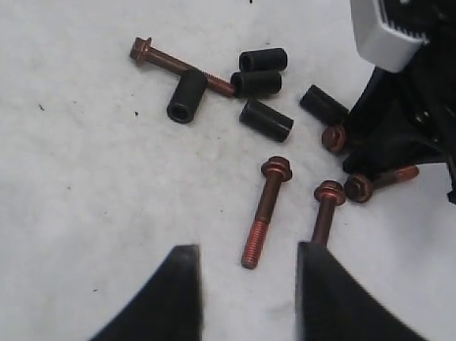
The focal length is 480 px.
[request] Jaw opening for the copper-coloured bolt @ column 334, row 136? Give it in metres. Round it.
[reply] About 0.02 m, judging by the image.
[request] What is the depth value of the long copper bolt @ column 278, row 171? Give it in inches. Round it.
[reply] I'd estimate 12 in.
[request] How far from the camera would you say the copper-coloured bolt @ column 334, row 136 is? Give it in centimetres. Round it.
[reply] Close to 34 cm.
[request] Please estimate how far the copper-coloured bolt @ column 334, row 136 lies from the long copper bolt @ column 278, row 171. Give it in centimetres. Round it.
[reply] Straight line: 6 cm.
